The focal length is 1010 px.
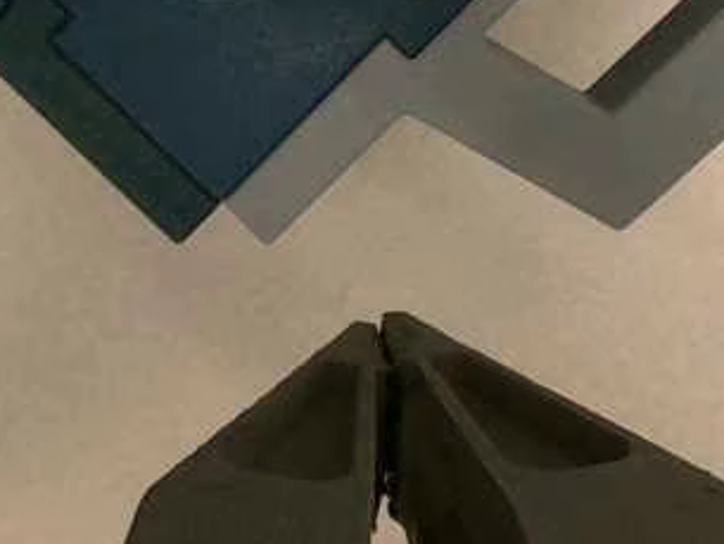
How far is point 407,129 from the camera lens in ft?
0.791

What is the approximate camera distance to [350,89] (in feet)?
0.495

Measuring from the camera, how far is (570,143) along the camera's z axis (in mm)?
151

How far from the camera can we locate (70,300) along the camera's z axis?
260 mm

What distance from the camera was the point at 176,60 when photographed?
0.497 ft

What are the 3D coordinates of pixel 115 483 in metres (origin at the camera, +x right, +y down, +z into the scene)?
(-0.066, 0.056, 0.274)

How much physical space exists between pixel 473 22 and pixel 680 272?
12.1 centimetres

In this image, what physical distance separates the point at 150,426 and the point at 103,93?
13.3 centimetres

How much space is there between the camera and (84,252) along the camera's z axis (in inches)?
10.10

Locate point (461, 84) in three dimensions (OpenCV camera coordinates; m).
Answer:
(0.015, -0.028, 0.150)

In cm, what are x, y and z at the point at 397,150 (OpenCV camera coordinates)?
(0.8, -3.0, 24.3)

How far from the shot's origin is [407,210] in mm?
247

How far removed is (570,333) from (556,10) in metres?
0.079

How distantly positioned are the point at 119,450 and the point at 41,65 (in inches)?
5.58

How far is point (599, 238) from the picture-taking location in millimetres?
245

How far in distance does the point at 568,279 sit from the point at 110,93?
5.22 inches

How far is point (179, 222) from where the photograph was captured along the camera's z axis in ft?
0.526
